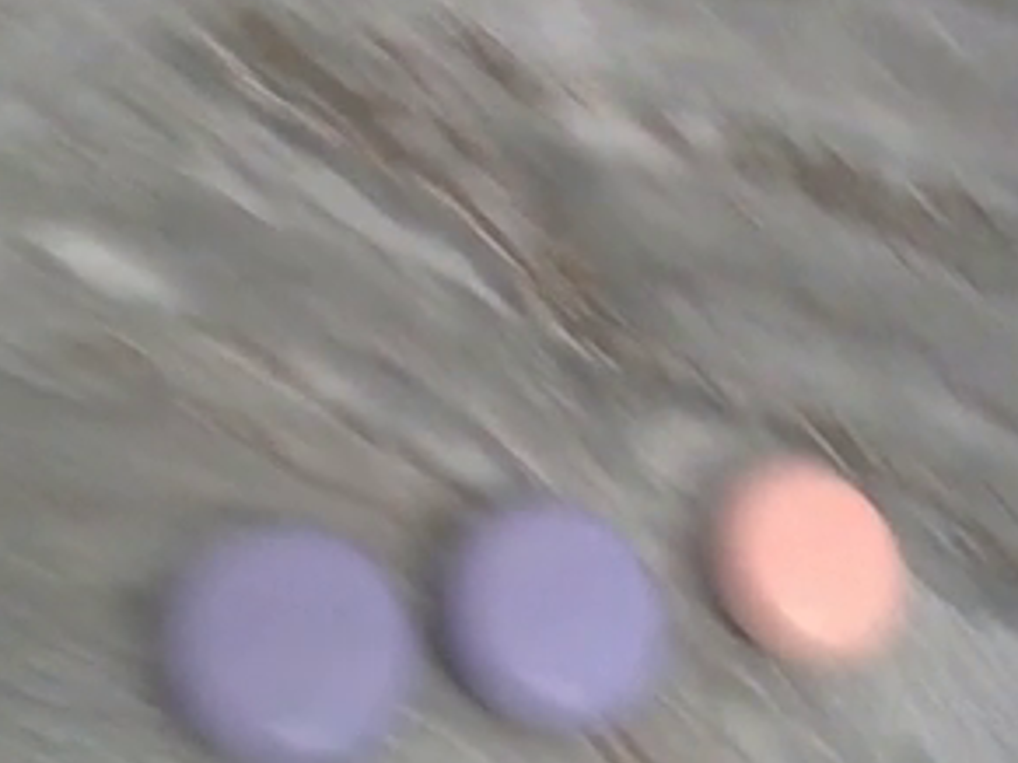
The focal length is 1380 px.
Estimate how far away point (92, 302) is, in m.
0.309
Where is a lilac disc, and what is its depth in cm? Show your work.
Pixel: (292, 649)
Edge pixels: (166, 652), (418, 652)
Size in the image = 418 − 166 = 252 px
True size ≈ 4.9 cm
Distance = focal length × true size ÷ size in the image = 1380 × 4.9 ÷ 252 = 26.8 cm
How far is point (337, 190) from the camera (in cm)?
35.1
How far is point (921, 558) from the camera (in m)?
0.360
